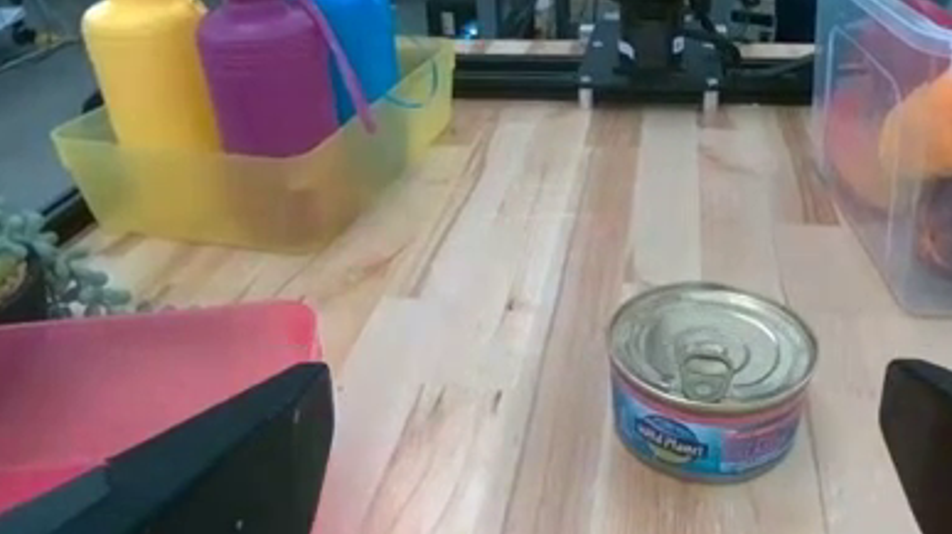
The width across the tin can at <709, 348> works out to 78 millimetres.
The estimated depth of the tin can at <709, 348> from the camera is 333 millimetres.
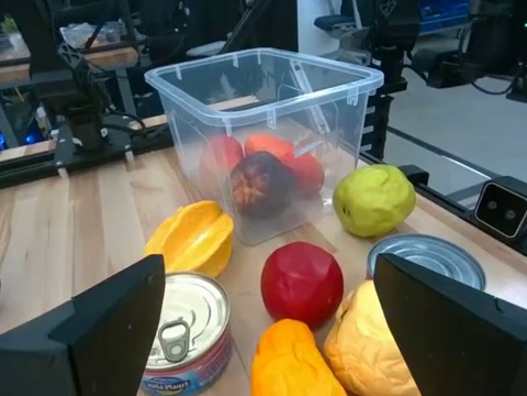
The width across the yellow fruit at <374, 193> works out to 74 millimetres.
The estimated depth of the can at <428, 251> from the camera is 299 millimetres.
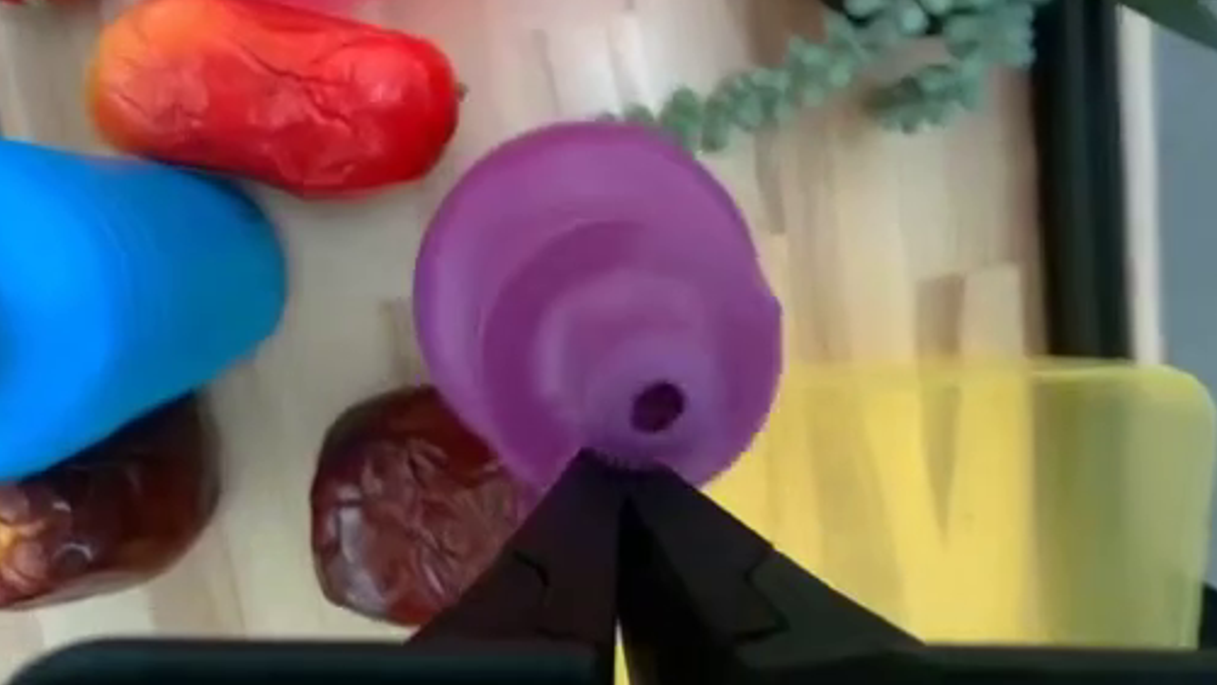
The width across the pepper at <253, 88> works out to 51 millimetres.
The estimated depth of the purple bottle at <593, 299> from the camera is 108 millimetres.
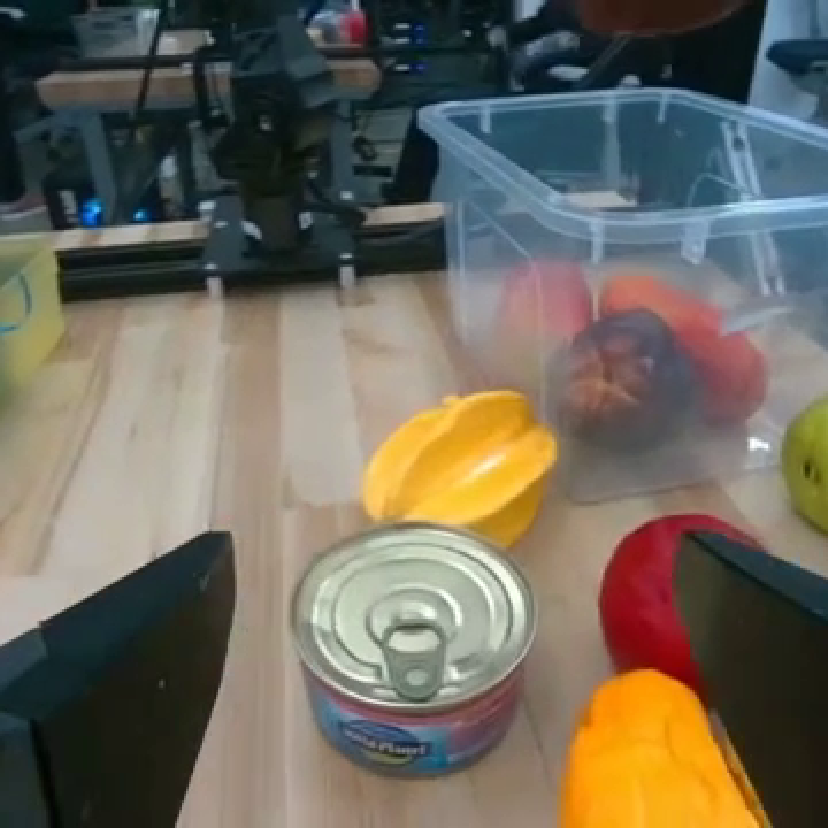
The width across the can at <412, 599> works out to 75 millimetres.
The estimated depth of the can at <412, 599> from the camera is 263 millimetres.
